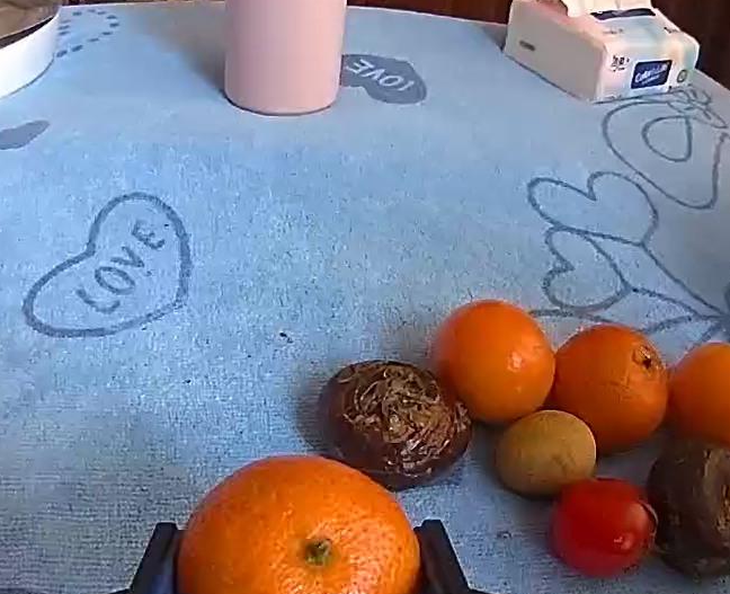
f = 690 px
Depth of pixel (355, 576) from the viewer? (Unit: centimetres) 9.5 cm.
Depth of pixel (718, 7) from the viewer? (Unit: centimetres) 110.1 cm.
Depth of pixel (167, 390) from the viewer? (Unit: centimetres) 20.2 cm.
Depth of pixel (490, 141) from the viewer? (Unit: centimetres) 36.1 cm.
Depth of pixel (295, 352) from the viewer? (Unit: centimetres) 22.3 cm.
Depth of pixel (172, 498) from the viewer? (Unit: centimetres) 17.3 cm.
